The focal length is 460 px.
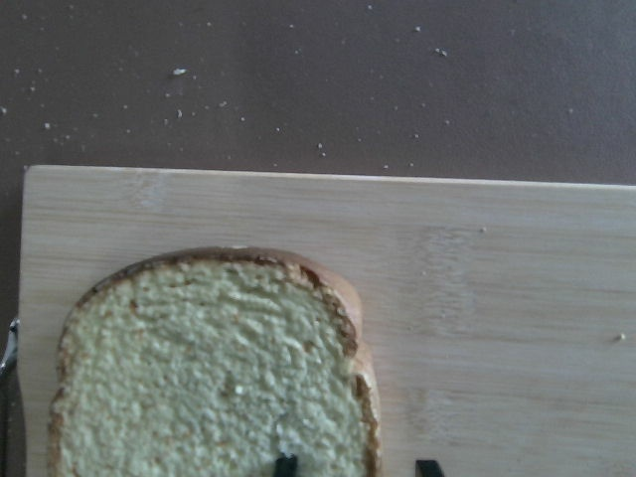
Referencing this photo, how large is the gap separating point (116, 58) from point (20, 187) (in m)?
0.069

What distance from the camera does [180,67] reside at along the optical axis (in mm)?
188

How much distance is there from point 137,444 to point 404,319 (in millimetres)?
96

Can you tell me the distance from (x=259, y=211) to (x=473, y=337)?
8.6 centimetres

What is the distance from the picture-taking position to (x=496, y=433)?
0.156 meters

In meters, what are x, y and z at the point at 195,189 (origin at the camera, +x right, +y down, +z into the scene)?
(-0.045, -0.017, 0.168)

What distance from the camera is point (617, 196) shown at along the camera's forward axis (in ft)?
0.498

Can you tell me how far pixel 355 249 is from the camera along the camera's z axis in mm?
160

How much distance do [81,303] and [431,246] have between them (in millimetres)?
117

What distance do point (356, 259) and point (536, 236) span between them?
61 mm

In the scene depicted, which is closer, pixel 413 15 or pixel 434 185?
pixel 434 185

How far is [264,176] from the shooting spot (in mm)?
166

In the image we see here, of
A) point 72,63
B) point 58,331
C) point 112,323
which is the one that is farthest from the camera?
point 72,63

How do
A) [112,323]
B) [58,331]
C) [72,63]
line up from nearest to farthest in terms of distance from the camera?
[112,323]
[58,331]
[72,63]

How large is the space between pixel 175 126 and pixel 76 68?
0.167 ft

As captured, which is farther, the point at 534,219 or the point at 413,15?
the point at 413,15

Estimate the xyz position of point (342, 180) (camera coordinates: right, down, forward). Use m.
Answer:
(0.008, -0.020, 0.161)

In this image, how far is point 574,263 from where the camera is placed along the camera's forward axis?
153 millimetres

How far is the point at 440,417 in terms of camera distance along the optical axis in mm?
158

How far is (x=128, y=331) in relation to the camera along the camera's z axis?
14.7 cm

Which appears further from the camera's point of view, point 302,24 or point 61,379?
point 302,24

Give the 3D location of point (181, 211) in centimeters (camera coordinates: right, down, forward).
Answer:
(-5.0, -0.9, 16.8)

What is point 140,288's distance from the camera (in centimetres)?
14.6
